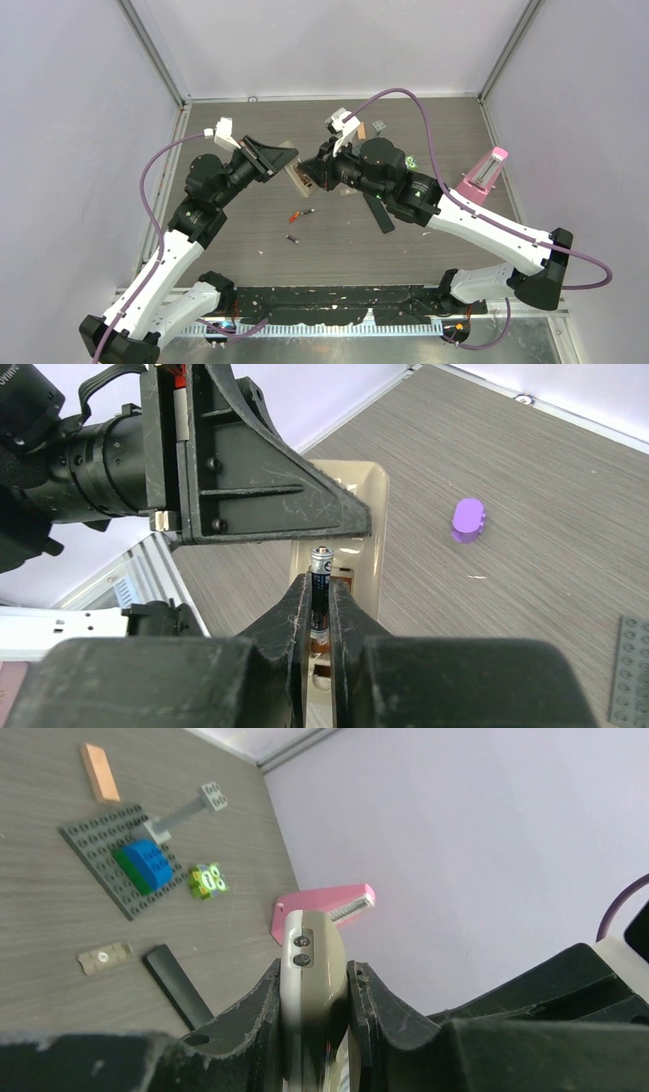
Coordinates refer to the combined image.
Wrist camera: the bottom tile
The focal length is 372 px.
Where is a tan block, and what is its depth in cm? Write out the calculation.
Pixel: (99, 772)
Endpoints: (89, 744), (109, 802)
Size in pixels = √((109 - 89)² + (802 - 744)²) = 61 px
Physical size ≈ 8.0 cm
Distance from the camera = focal length × physical size / size in pixels = 372 × 8.0 / 61 = 48.8 cm
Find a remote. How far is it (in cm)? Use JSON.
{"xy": [311, 939], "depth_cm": 12.0}
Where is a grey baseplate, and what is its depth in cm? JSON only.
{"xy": [94, 851], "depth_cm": 43.6}
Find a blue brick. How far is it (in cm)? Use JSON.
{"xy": [148, 861], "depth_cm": 45.4}
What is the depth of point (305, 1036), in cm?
10.7
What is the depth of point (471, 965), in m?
0.783
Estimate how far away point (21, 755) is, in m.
0.409
